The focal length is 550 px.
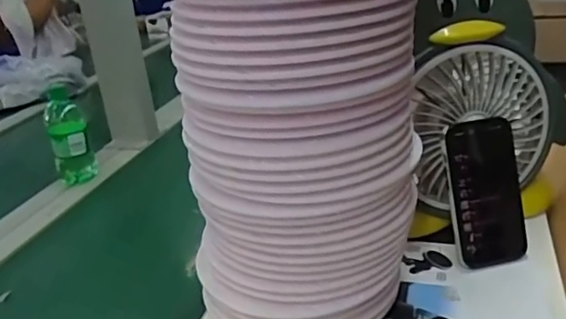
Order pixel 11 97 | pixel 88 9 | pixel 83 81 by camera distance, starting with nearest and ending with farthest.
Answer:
1. pixel 88 9
2. pixel 11 97
3. pixel 83 81

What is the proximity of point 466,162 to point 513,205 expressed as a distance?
0.246 ft

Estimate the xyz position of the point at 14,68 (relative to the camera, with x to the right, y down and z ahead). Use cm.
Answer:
(-63.5, -21.6, 129.4)

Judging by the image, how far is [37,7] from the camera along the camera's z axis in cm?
218.7

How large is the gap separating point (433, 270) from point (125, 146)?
62.6cm

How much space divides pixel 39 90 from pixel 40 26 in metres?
1.014

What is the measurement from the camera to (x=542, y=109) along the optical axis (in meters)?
0.599

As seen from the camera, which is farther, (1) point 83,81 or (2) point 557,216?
(1) point 83,81

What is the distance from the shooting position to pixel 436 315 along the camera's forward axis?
513mm

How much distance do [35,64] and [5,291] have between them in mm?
826

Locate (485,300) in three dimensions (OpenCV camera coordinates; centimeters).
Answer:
(19.5, 13.6, 52.7)

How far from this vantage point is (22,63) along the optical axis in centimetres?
129.4

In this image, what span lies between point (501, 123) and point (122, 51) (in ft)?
2.480

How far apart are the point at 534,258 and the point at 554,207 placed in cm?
12.4

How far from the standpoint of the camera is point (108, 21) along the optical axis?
104.3 centimetres

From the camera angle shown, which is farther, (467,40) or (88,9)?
(88,9)

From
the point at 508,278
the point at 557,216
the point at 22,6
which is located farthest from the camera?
the point at 22,6

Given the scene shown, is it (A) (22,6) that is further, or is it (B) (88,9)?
(A) (22,6)

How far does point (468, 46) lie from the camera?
1.868ft

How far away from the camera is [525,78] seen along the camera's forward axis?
0.584 meters

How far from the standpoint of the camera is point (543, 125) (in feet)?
1.990

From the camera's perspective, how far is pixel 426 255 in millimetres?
600

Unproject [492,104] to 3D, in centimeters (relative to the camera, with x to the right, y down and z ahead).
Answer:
(22.3, -5.9, 58.3)
